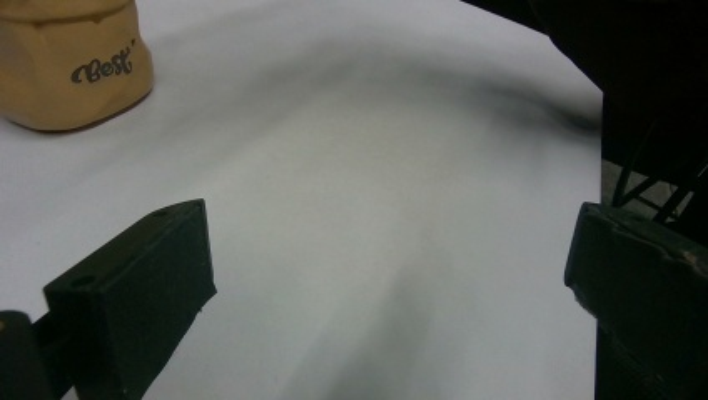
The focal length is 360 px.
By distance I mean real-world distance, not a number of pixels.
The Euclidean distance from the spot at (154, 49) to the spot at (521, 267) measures 0.293 metres.
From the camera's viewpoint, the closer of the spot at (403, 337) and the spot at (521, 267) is the spot at (403, 337).
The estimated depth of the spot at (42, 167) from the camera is 0.179 metres.
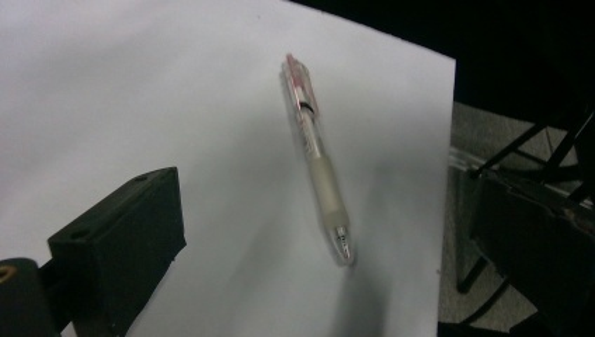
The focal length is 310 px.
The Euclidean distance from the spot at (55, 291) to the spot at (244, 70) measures 0.179 metres.
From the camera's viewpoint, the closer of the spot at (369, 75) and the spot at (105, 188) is the spot at (105, 188).
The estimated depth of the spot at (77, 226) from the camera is 0.061 metres.
